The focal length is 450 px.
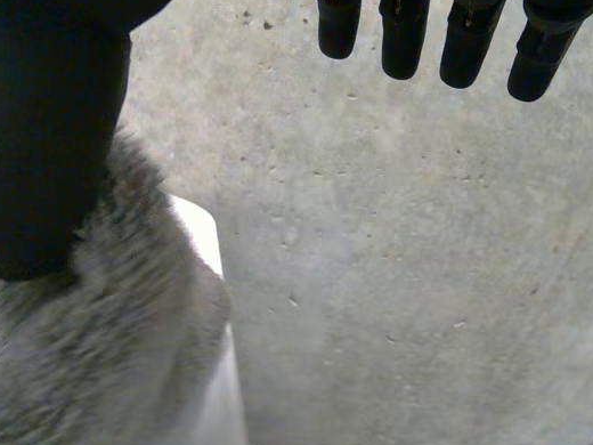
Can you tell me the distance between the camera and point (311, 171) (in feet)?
1.79

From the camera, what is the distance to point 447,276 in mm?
636

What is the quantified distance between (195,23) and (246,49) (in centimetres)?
5.7

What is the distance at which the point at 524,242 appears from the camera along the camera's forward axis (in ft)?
2.11

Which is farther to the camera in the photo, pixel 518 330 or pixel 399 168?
pixel 518 330

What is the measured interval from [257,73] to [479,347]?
1.742ft

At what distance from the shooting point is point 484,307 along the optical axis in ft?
2.20

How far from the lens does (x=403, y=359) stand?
67.1cm

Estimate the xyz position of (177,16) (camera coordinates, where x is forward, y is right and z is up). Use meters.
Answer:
(0.463, -0.119, 0.207)

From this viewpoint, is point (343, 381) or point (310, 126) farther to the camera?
point (343, 381)

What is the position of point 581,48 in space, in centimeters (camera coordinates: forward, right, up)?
(56.1, 36.5, 22.3)

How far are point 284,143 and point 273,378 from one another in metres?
0.33

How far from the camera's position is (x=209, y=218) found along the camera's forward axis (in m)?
0.49

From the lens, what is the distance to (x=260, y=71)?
1.626ft

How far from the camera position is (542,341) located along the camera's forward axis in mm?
720

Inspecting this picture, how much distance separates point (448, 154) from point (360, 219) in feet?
0.46

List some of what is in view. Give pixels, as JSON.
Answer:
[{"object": "grey towel", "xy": [72, 401]}]
